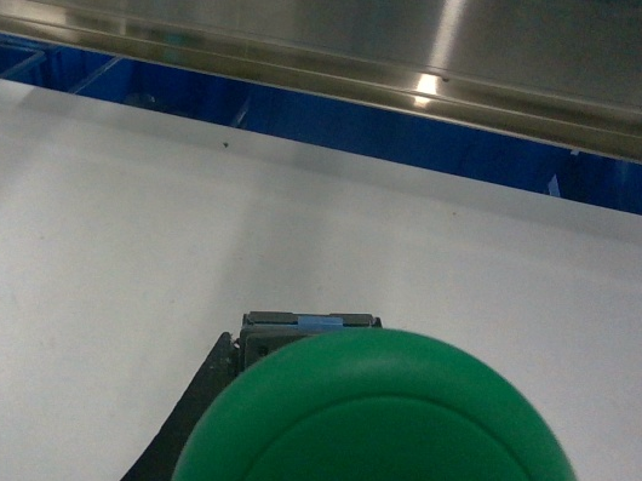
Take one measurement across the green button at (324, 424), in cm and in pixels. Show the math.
Actual span ≈ 4.8 cm
Opposite edges: (196, 424), (546, 424)
Span in pixels = 546 - 196 = 350 px
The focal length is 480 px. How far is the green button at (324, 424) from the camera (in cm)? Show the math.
Distance from the camera = focal length · actual span / span in pixels = 480 · 4.8 / 350 = 6.6 cm
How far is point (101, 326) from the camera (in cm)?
32.5
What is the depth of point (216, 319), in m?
0.33
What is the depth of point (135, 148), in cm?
43.9
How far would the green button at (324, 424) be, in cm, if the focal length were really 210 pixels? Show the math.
Distance from the camera = focal length · actual span / span in pixels = 210 · 4.8 / 350 = 2.9 cm
